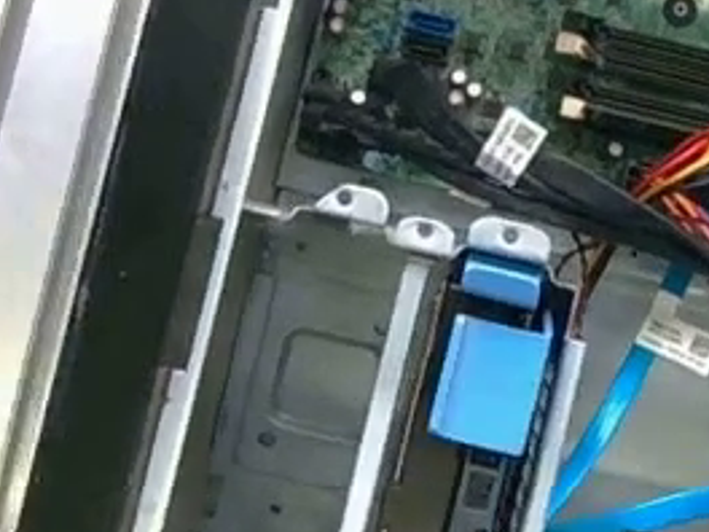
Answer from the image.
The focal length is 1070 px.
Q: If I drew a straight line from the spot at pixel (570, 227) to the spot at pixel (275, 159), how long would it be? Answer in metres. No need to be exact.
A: Approx. 0.11 m
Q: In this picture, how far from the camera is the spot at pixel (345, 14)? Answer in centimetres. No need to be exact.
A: Approx. 37 cm
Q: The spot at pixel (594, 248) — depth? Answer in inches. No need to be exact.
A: Approx. 12 in
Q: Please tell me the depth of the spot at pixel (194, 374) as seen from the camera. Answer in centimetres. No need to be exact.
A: Approx. 22 cm
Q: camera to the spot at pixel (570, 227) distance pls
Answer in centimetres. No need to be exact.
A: Approx. 30 cm
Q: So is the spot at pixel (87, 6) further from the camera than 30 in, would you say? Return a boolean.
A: False
